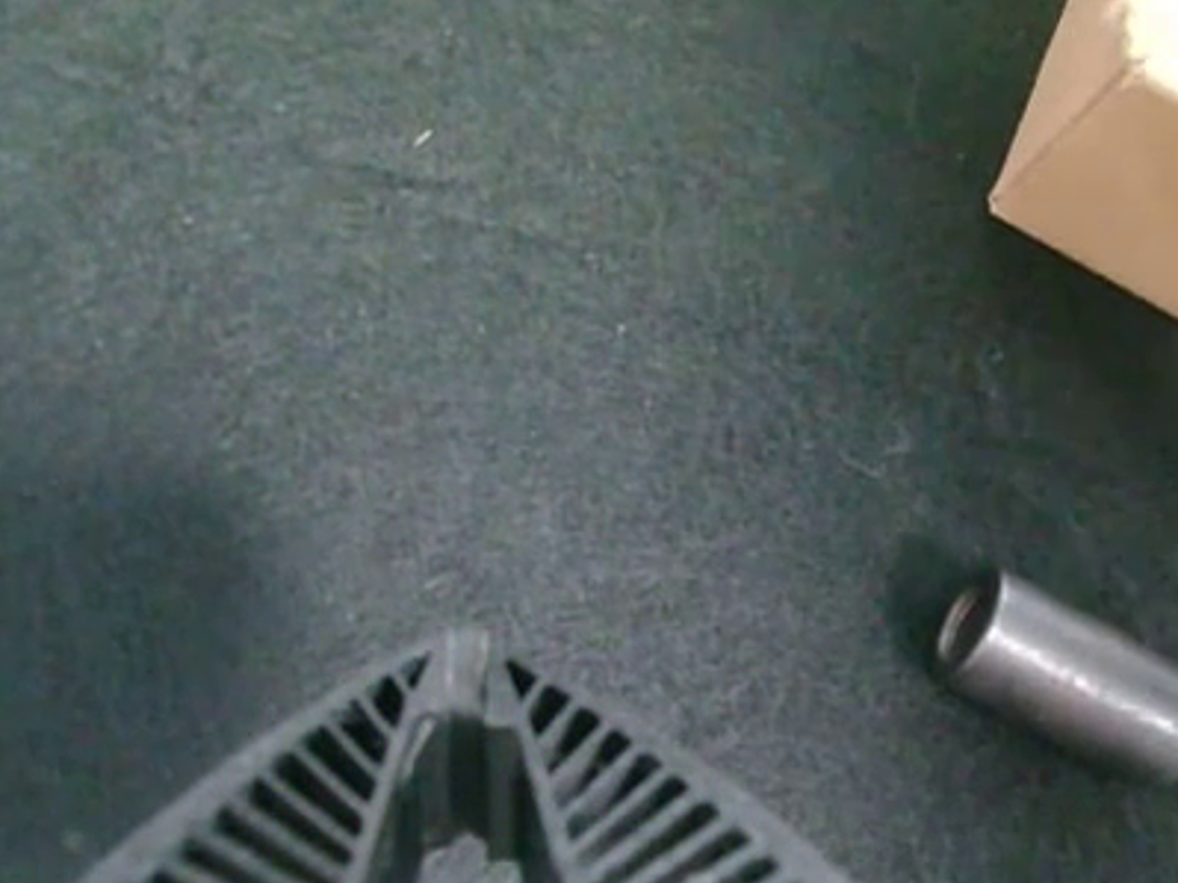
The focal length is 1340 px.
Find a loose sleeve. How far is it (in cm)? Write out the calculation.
Position in the image: (1076, 680)
Endpoints: (1045, 735), (1106, 624)
Apparent span = sqrt((1106 - 1045)^2 + (735 - 624)^2) = 127 px
Actual span ≈ 1.6 cm
Depth = focal length * actual span / apparent span = 1340 * 1.6 / 127 = 16.9 cm
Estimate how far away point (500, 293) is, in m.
0.184
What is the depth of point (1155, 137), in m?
0.174
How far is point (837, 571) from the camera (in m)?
0.179
